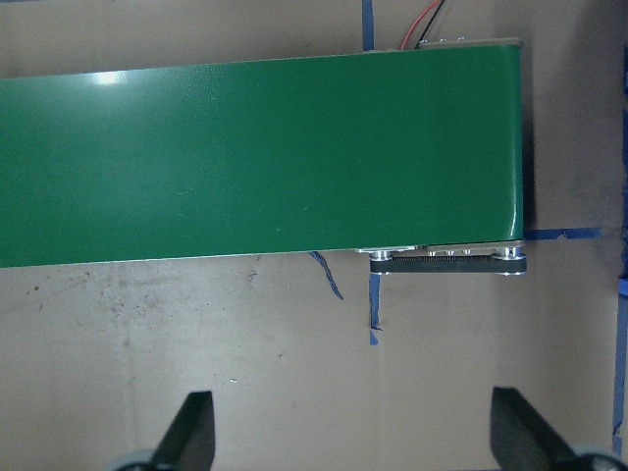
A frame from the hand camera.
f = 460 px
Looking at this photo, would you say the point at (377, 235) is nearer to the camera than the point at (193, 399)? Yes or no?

No

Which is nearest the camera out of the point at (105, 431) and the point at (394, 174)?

The point at (394, 174)

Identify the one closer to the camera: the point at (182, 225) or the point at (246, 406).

The point at (182, 225)

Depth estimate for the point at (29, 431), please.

18.3 in

